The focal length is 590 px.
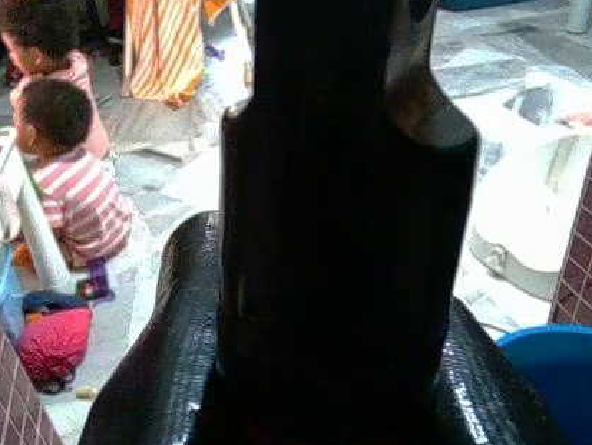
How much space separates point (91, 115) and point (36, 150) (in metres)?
0.14

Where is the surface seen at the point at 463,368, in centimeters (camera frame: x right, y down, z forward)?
(1.8, 1.5, 6.3)

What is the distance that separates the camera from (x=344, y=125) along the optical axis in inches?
2.49

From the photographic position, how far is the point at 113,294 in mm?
1280

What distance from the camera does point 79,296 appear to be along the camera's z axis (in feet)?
4.14

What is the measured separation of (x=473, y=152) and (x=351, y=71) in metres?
0.02

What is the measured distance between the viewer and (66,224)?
4.182 ft

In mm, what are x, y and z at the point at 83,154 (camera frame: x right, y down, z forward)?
(-489, -157, 1330)

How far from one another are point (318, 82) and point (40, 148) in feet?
4.29

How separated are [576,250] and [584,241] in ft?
0.09

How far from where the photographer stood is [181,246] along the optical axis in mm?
87

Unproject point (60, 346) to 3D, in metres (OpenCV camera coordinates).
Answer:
(-0.443, 0.233, 1.075)

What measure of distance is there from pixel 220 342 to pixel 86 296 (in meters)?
1.30

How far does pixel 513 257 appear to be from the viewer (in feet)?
4.03

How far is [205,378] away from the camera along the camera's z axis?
0.194 feet

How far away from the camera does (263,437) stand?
61mm

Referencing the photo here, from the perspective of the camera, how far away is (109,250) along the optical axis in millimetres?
1365

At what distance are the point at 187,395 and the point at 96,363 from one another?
1.15 meters
